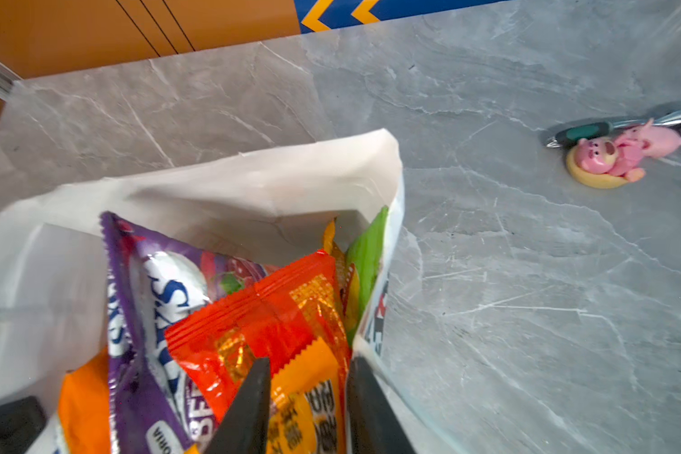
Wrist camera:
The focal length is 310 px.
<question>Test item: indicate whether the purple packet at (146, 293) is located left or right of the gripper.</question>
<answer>Left</answer>
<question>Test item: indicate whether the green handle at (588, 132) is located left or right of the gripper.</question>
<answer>Right</answer>
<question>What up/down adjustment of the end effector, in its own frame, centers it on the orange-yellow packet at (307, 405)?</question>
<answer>Down 3 centimetres</answer>
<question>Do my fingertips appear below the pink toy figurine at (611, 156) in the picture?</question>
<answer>Yes</answer>
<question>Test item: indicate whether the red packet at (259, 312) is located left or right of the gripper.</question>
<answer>Left</answer>
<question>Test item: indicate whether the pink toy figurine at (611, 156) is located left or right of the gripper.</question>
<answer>Right</answer>
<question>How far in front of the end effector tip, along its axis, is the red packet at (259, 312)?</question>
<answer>~4 centimetres</answer>
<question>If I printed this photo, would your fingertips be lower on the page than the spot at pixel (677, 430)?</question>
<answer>No</answer>
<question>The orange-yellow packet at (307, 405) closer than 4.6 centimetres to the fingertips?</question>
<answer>Yes</answer>
